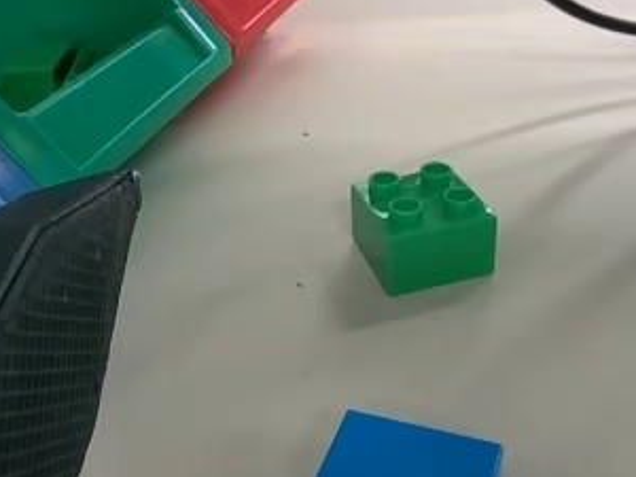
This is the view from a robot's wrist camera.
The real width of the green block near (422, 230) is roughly 4.1 cm.
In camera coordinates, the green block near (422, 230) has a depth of 22.6 cm.
